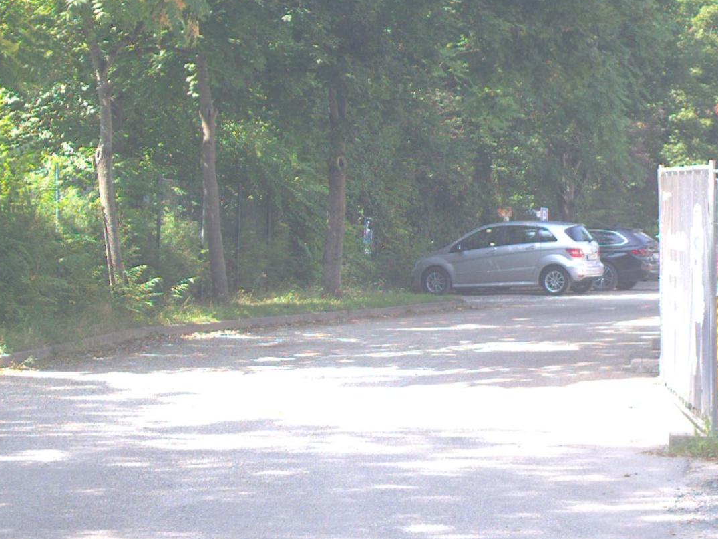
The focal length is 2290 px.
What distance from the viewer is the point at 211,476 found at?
14470 mm

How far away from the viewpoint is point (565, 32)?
36054 millimetres

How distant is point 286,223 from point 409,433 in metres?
26.2

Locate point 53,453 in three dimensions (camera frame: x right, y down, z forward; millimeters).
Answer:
(-2091, 1244, 15634)

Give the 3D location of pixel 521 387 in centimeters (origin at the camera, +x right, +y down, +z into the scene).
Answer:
(152, 110, 2148)

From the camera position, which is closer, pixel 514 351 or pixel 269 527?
pixel 269 527

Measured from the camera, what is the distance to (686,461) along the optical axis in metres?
15.5

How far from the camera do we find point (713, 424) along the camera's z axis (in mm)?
18055

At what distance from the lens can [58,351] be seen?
2409 centimetres

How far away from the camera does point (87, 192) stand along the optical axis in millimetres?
31459

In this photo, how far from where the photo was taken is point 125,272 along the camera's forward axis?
28.2 m

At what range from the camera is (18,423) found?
697 inches

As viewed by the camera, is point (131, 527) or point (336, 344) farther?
point (336, 344)

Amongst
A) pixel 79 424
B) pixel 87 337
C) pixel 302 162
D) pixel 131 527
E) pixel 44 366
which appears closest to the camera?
pixel 131 527

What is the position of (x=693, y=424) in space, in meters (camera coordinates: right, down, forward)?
(2.64, 1.21, 18.04)

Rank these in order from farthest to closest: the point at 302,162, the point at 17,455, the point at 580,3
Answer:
the point at 302,162 → the point at 580,3 → the point at 17,455

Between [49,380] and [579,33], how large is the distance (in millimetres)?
16892

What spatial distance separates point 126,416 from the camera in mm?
18465

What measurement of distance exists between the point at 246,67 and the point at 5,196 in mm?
6993

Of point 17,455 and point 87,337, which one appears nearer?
point 17,455

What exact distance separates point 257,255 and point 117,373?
57.6ft

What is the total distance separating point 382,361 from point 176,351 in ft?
8.38

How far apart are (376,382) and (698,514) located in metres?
9.33
